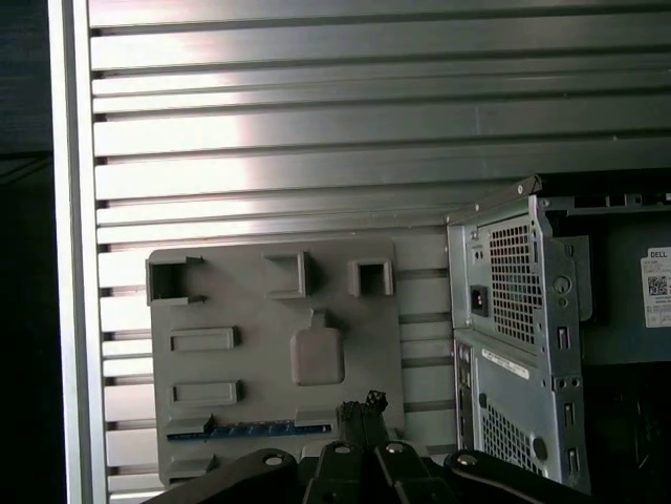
Operator: Kindly provide the distance between the spot at x=319, y=118 and the spot at x=588, y=344.
[A] 0.17 metres [B] 0.28 metres [C] 0.10 metres
Robot: B
Operator: Give me the range from the camera to the spot at x=401, y=352.
[A] 1.54 metres [B] 0.18 metres [C] 0.76 metres [D] 0.37 metres
Robot: D
Operator: Is the spot at x=398, y=203 nearer to the camera than the spot at x=588, y=344, or the other way round?
[A] the spot at x=588, y=344 [B] the spot at x=398, y=203
Robot: A
Operator: For this image, determine the depth of the spot at x=215, y=103.
[A] 0.38 metres [B] 0.20 metres
Robot: A
Operator: the depth at the spot at x=319, y=118?
[A] 0.22 metres [B] 0.38 metres
Robot: B
Operator: The spot at x=46, y=427 nearer to the lens than the spot at x=434, y=438?
[A] Yes [B] No
Robot: B
